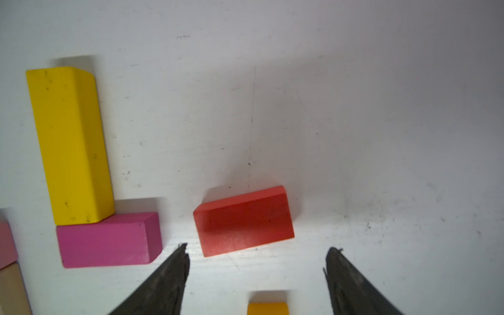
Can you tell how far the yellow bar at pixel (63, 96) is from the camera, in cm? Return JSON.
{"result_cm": 10.7}
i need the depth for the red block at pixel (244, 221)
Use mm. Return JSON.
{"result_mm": 111}
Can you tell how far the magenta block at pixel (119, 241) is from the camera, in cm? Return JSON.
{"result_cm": 11.5}
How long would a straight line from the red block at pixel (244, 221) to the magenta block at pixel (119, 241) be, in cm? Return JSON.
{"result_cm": 8.3}
